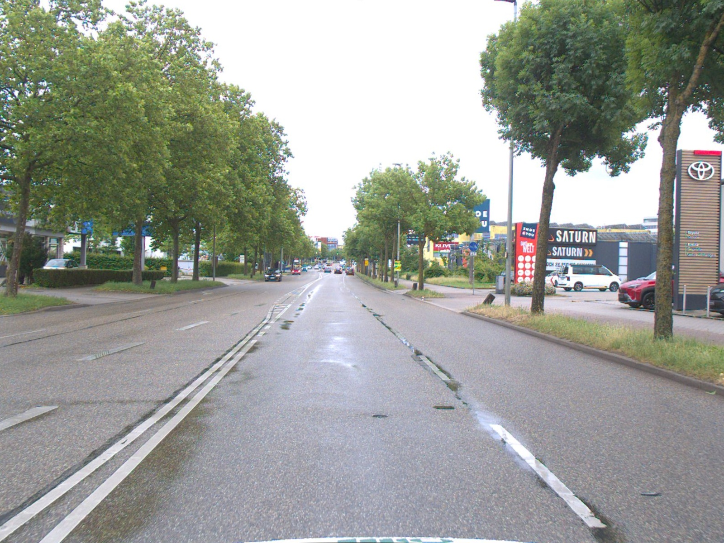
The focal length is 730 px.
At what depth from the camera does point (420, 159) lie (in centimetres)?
4661

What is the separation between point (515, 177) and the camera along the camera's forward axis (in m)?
24.9

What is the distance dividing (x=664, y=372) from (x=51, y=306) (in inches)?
884

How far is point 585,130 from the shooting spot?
20041mm

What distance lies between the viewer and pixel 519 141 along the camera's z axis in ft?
69.6

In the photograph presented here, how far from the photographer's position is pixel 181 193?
44895 millimetres

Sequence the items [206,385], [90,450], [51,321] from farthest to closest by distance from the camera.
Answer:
[51,321], [206,385], [90,450]

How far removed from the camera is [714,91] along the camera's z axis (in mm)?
13021

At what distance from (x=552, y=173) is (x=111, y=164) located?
54.9 ft

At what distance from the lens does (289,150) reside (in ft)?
191

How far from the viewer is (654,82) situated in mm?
13741

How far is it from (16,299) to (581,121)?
65.8 ft

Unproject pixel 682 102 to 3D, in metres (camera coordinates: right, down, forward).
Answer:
(5.50, -2.75, 12.55)

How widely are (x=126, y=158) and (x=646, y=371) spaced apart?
20.7 meters

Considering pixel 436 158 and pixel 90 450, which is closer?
pixel 90 450

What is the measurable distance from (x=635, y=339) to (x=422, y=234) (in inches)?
1302

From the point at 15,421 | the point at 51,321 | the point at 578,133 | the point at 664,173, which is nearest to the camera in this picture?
the point at 15,421

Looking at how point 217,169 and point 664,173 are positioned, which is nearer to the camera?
point 664,173

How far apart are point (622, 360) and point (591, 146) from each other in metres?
9.59

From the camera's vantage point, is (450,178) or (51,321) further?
(450,178)

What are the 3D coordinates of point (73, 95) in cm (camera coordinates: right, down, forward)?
(-1078, -627, 2717)

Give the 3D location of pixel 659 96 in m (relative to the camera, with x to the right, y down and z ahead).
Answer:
(5.66, -3.18, 13.94)

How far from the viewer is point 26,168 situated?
88.4 ft
